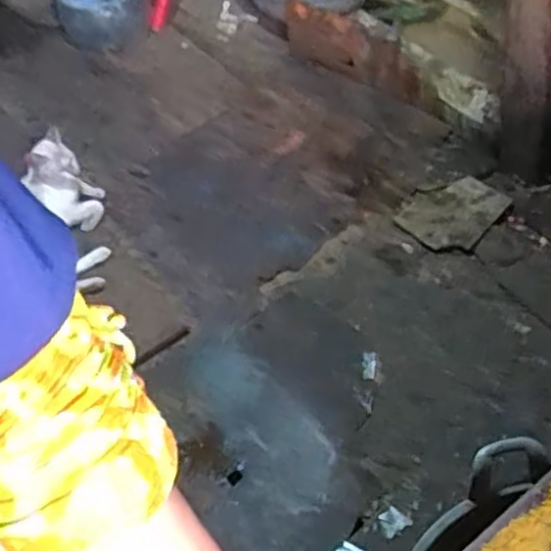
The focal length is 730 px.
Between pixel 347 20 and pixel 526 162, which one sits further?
pixel 347 20

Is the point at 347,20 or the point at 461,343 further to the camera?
the point at 347,20

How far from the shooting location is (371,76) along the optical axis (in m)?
1.91

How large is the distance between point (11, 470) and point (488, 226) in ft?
4.68

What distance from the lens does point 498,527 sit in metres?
0.48

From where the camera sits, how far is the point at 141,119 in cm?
199.4

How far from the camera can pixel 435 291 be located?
1.50 m

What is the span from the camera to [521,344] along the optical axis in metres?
1.39

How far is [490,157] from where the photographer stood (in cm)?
173.7

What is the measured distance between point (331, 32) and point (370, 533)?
1250mm

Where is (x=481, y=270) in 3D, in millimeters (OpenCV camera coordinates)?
(437, -11, 1526)

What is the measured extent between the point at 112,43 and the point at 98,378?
6.558 feet

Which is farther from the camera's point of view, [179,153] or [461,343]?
[179,153]

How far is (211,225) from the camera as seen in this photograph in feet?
5.31

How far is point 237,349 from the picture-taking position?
1.40 m

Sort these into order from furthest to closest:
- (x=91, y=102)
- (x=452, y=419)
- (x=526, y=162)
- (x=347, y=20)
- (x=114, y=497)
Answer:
(x=91, y=102) → (x=347, y=20) → (x=526, y=162) → (x=452, y=419) → (x=114, y=497)

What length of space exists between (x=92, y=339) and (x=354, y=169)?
4.758 ft

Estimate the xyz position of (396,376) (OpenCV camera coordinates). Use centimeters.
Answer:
(23.0, 19.1, 135.7)

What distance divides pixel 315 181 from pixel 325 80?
0.40 meters

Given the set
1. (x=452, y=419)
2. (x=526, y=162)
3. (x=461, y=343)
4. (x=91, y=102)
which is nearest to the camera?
(x=452, y=419)

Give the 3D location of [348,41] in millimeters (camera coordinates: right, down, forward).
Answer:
(183, -563, 1829)

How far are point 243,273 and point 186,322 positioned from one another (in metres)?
0.16

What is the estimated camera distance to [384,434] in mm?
1263
